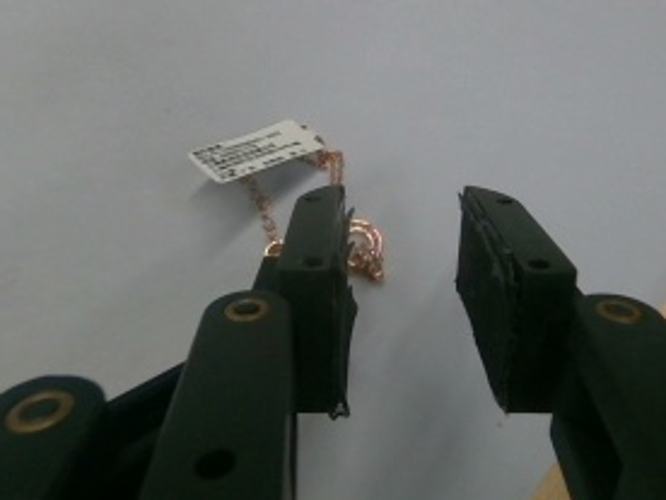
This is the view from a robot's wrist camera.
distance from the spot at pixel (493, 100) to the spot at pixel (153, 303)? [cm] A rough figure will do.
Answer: Around 11 cm.
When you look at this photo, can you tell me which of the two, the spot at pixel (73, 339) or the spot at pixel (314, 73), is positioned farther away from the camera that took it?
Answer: The spot at pixel (314, 73), by depth.
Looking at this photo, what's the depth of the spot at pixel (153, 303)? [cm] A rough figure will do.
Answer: 13 cm.
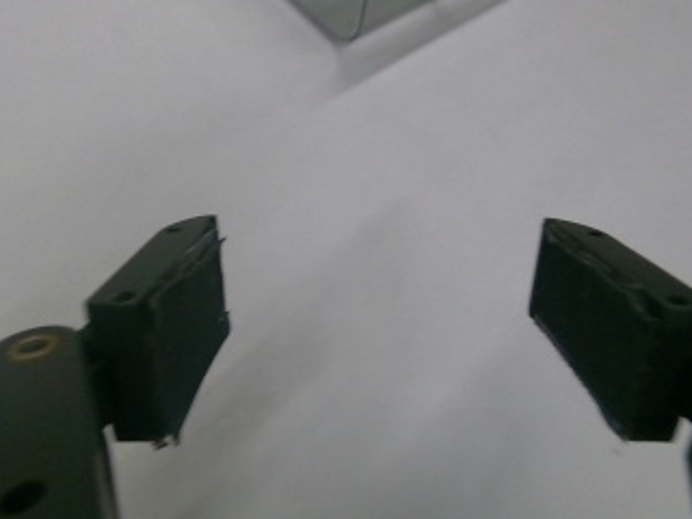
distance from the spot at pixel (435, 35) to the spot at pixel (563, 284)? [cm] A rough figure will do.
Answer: Around 17 cm.
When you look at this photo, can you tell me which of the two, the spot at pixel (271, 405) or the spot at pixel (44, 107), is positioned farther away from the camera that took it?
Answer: The spot at pixel (44, 107), by depth.
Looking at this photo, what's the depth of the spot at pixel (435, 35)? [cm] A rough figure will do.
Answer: 22 cm.
